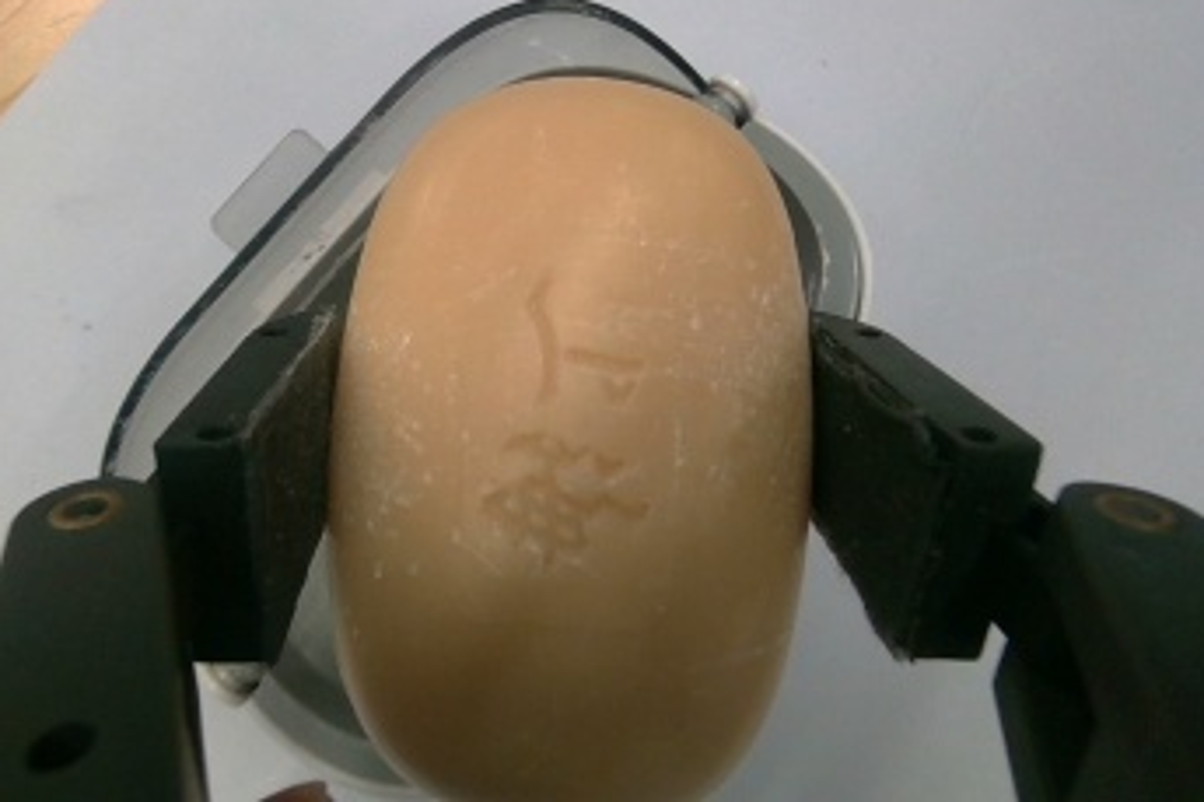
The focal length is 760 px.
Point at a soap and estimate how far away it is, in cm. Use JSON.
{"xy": [572, 415], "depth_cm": 8.2}
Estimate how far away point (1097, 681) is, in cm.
5.7
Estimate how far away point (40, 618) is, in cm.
5.9
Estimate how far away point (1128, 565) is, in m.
0.063
